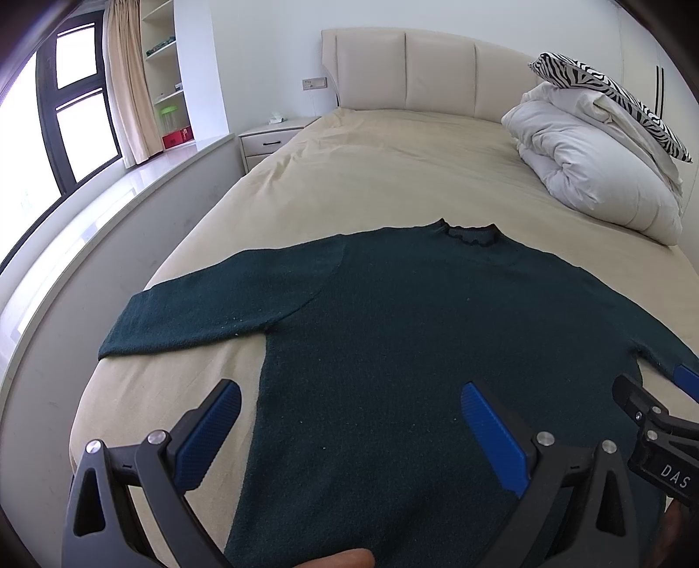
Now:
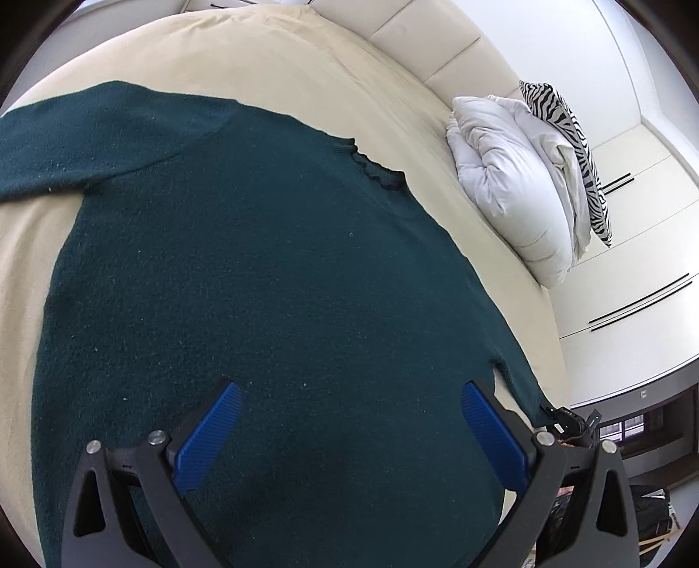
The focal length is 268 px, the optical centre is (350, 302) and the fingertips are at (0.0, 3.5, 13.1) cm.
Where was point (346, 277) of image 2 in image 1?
[472, 333]
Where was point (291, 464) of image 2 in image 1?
[447, 478]
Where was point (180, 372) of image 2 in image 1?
[362, 426]
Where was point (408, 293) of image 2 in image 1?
[530, 326]
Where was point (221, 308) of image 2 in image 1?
[384, 381]
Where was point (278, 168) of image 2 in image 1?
[394, 273]
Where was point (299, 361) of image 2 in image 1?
[447, 404]
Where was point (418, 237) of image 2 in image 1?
[527, 273]
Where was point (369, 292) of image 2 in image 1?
[494, 338]
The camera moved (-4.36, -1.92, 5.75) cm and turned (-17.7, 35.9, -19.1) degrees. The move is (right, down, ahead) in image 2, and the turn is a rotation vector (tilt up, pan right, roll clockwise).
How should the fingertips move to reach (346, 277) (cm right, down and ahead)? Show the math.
In image 1: (472, 333)
Lens distortion: too large to triangulate
Depth by eye ≈ 20.7 cm
Right of the camera = (x − centre x) × depth ÷ focal length = (346 − 350) × 20.7 ÷ 268 = -0.3 cm
Down from the camera = (y − centre y) × depth ÷ focal length = (277 − 302) × 20.7 ÷ 268 = -1.9 cm
Offset = (right, down, depth) − fingertips = (-0.3, -1.9, 20.7) − (0.0, 3.5, 13.1) = (-0.3, -5.4, 7.6) cm
Would closing now pinch that exact spot? no
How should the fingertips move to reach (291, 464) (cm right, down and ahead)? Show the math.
In image 1: (447, 478)
Lens distortion: too large to triangulate
Depth by eye ≈ 13.1 cm
Right of the camera ≈ -3.4 cm
Down from the camera ≈ 9.3 cm
Offset = (right, down, depth) − fingertips = (-3.4, 9.3, 13.1) − (0.0, 3.5, 13.1) = (-3.4, 5.8, 0.0) cm
Would closing now pinch that exact spot? no
